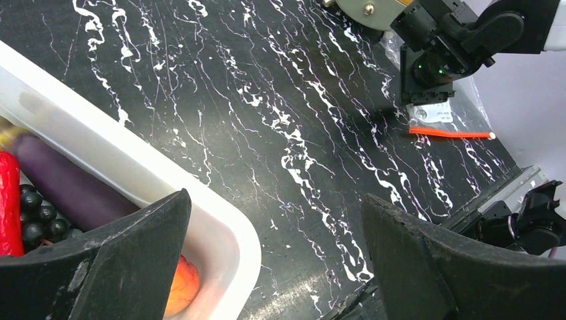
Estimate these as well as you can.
The camera sees the surface at (425, 151) at a depth of 550 mm.
Seen from the camera, the surface at (323, 175) lies at a depth of 447 mm.
In the comparison between the surface at (275, 83) and the surface at (165, 127), the closer to the camera is the surface at (165, 127).
The z-distance from the camera to the surface at (261, 93) is 468 mm.
